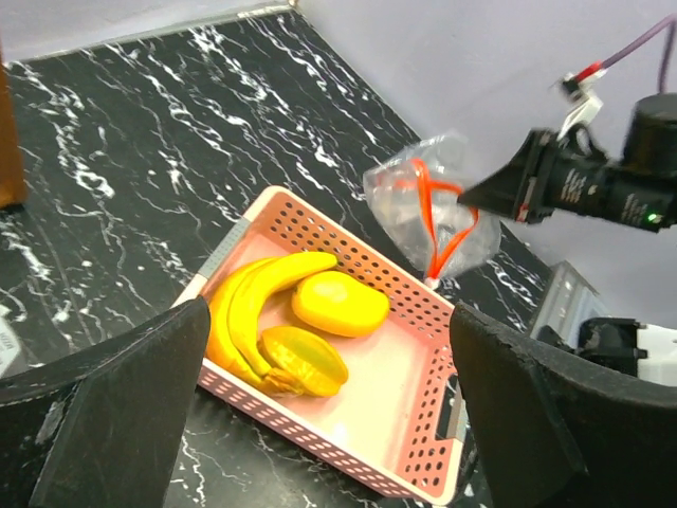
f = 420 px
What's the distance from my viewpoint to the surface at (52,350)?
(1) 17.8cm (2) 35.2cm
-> (2) 35.2cm
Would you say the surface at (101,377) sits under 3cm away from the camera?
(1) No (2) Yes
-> (1) No
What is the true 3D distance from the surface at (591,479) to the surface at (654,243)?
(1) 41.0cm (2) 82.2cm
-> (2) 82.2cm
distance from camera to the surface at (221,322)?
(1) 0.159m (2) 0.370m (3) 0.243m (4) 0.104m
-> (2) 0.370m
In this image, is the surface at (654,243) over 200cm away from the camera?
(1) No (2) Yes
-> (1) No
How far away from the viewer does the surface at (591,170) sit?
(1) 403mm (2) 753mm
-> (1) 403mm
